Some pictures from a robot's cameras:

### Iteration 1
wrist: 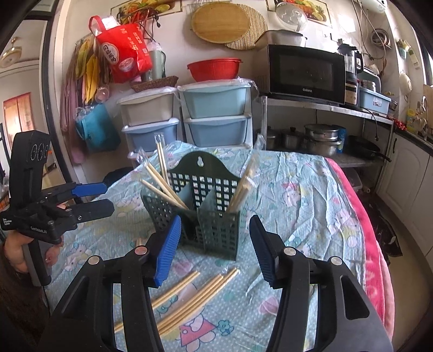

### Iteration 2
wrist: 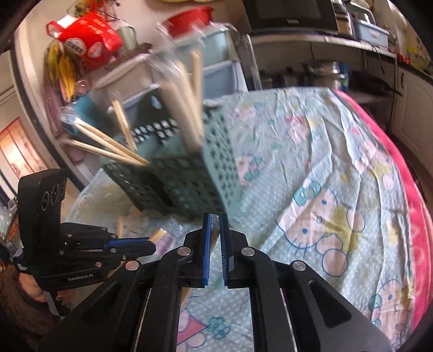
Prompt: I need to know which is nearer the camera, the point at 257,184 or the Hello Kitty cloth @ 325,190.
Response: the Hello Kitty cloth @ 325,190

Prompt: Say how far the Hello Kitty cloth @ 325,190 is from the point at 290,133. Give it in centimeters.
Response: 14.9 cm

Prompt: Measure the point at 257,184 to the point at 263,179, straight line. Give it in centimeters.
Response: 1.3 cm

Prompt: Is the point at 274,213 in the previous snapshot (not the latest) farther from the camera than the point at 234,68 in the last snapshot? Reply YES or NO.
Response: NO

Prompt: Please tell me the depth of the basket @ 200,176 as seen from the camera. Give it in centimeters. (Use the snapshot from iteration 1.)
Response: 29.6 cm

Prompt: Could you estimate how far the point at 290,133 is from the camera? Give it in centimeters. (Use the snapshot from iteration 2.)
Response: 29.4 cm

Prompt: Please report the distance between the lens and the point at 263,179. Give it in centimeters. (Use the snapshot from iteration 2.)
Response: 23.7 cm

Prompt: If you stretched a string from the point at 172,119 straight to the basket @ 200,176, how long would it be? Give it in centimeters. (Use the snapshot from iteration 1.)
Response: 61.8 cm

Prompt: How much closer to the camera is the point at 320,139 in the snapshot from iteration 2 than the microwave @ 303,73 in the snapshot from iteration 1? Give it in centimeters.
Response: 31.6 cm

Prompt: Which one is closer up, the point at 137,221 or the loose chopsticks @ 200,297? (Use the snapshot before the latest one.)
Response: the loose chopsticks @ 200,297

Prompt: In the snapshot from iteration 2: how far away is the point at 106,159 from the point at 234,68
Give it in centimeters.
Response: 65.7 cm

